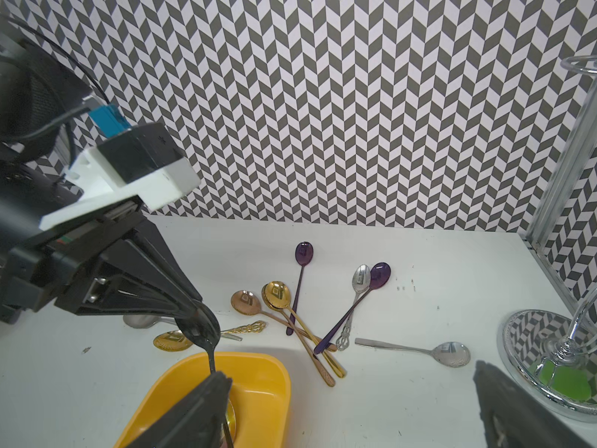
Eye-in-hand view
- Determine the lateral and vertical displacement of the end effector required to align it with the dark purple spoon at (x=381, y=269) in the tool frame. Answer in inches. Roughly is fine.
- right 4 inches, then down 8 inches
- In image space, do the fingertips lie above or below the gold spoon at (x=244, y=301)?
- below
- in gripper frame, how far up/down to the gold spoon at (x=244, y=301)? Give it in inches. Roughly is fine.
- down 8 inches
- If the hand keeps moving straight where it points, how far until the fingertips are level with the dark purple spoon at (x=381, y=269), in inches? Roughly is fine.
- approximately 14 inches
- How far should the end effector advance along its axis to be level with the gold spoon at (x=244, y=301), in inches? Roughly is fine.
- approximately 11 inches
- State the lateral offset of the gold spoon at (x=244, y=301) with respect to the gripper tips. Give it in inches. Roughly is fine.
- left 6 inches
